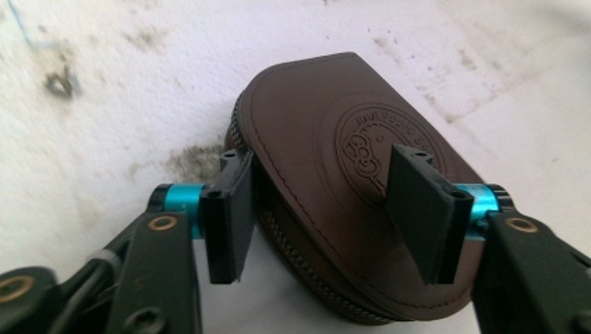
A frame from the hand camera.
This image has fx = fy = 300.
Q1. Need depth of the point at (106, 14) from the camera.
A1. 14.6cm

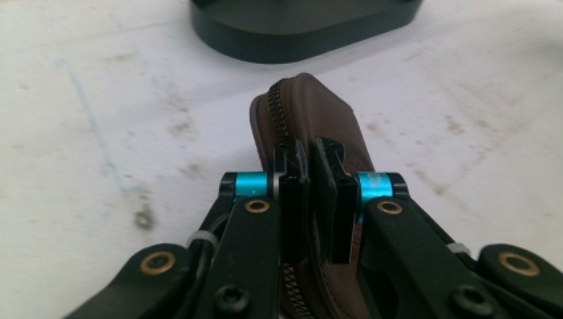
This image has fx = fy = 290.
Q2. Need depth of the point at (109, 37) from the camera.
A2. 26.5cm

